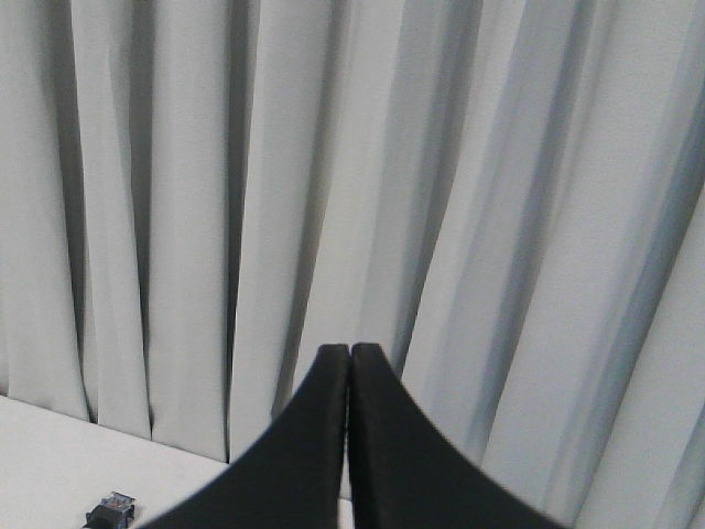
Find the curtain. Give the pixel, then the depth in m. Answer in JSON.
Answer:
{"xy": [331, 165], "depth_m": 0.589}

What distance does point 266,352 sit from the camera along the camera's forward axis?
66.0 cm

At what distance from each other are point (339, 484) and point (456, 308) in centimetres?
54.5

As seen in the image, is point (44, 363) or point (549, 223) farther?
point (44, 363)

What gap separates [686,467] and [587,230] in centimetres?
31.1

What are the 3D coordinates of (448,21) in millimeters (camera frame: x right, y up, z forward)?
(95, 219, 520)

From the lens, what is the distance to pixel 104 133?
603 mm

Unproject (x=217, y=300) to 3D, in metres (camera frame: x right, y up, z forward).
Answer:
(-0.160, -0.059, 0.663)

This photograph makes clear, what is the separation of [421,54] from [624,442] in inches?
18.35

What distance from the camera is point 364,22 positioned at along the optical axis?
51.9 cm

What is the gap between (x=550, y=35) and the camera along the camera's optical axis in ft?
1.66

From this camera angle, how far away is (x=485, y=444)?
2.221ft

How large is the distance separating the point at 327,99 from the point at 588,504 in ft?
1.83

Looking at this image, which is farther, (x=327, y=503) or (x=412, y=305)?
(x=412, y=305)

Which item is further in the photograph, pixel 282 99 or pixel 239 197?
pixel 239 197

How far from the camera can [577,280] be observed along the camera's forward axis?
544mm

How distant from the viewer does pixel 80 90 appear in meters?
0.60

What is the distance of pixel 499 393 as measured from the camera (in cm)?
65.2
